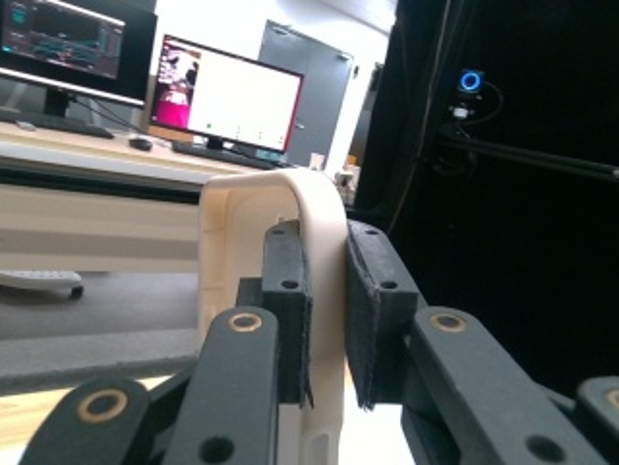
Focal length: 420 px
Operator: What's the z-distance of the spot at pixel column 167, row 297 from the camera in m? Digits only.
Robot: 2.00
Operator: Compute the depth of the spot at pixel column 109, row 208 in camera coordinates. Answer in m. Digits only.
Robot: 1.32
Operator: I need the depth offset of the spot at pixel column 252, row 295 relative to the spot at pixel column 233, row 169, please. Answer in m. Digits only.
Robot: -1.46
